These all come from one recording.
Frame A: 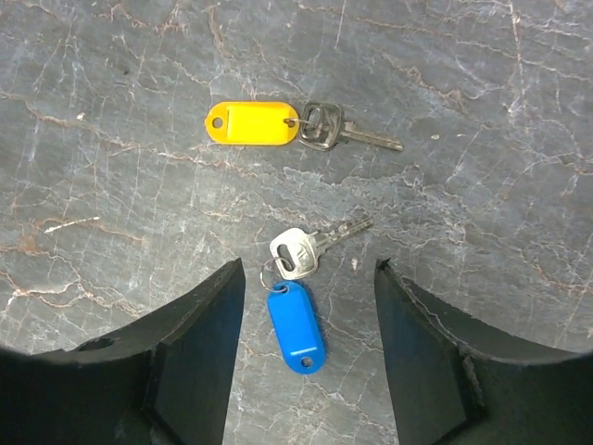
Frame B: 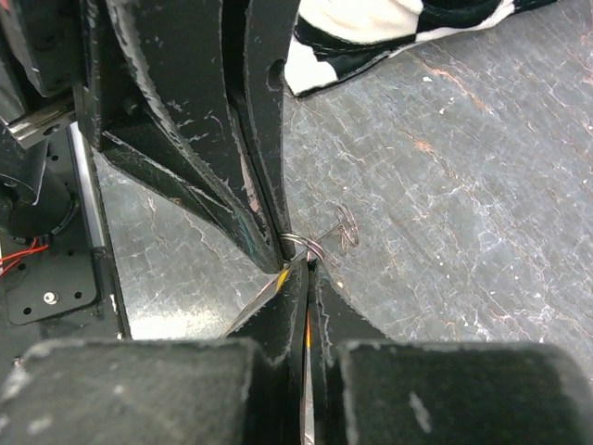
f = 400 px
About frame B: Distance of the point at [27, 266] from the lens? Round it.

roughly 35 cm

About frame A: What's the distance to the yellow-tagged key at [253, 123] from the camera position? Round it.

roughly 21 cm

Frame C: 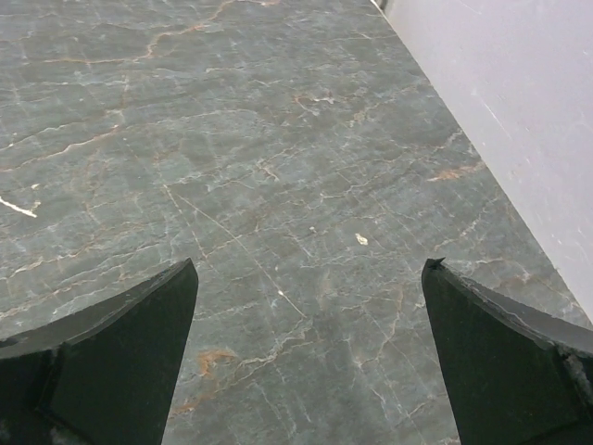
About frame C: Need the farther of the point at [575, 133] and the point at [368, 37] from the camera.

the point at [368, 37]

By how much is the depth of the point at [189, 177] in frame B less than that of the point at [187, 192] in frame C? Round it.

13 cm

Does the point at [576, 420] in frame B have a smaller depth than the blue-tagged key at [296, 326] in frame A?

yes

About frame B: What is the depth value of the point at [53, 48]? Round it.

roughly 8 cm

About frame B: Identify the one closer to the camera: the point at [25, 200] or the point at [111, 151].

the point at [111, 151]

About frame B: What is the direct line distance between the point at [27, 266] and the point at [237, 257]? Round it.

roughly 18 cm

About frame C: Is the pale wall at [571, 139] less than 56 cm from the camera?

yes

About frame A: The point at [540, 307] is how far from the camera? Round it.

roughly 19 cm

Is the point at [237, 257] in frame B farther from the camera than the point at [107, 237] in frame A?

yes

